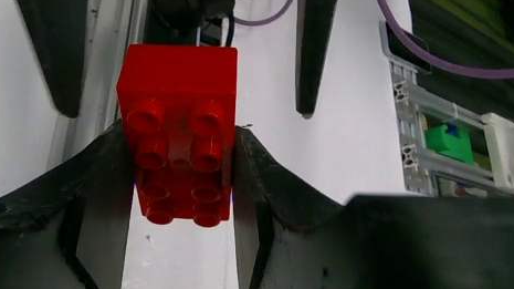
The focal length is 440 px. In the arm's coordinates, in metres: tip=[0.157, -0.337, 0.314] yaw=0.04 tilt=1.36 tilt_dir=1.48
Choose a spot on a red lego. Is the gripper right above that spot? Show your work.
Red lego: pixel (178, 148)
Where the gripper would land: (14, 227)
Offset right in the image ≈ -0.009 m (measured parallel to the ground, though from here the point appears right of the landing spot)
Offset up in the image ≈ -0.012 m (measured parallel to the ground, though from here the point appears above the landing spot)
Image right, in the arm's axes = (cos(yaw), sin(yaw)) = (cos(0.04), sin(0.04)) = (0.999, 0.040)
Image up, in the arm's axes = (-sin(yaw), cos(yaw)) = (-0.040, 0.999)
Move = offset right × image right + offset up × image up = -0.009 × (0.999, 0.040) + (-0.012) × (-0.040, 0.999) = (-0.009, -0.012) m
New position = tip + move = (0.157, -0.337) + (-0.009, -0.012) = (0.148, -0.349) m
Distance to move = √((-0.009)² + (-0.012)²) = 0.015 m
Lined up (within 0.02 m)? 0.015 < 0.02, so yes
